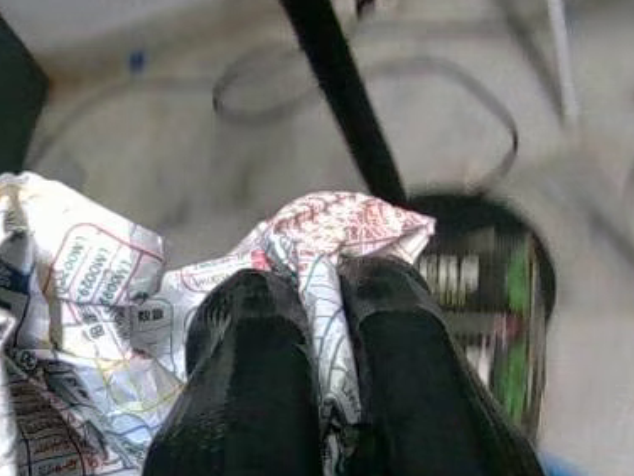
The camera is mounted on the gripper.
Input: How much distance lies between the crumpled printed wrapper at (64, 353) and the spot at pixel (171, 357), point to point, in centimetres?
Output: 1.4 cm.
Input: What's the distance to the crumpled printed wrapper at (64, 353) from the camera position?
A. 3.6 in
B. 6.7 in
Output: A
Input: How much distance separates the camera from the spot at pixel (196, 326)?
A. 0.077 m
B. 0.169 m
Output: A
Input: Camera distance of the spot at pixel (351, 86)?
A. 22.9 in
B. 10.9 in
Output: A
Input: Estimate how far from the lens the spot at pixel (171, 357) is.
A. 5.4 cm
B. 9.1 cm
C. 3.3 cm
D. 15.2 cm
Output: B
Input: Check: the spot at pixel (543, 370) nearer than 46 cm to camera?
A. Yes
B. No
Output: B
